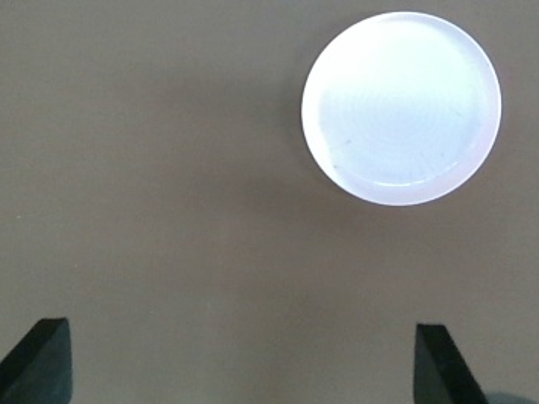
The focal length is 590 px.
Input: is the white plate thinner than 30cm across
Output: yes
